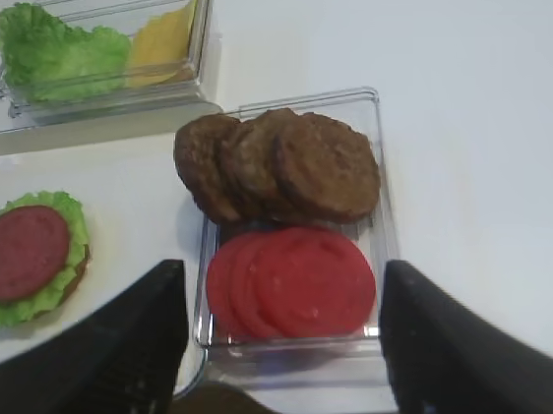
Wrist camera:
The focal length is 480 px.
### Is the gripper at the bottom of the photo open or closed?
The gripper is open.

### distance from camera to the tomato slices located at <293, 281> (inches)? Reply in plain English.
Its depth is about 12.6 in.

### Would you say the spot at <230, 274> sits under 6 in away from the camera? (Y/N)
N

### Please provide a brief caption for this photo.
Burger ingredients arranged in clear trays

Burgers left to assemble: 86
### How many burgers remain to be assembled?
86 burgers

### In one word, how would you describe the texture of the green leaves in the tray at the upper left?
Ruffled

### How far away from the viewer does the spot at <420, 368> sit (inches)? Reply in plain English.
2.8 in.

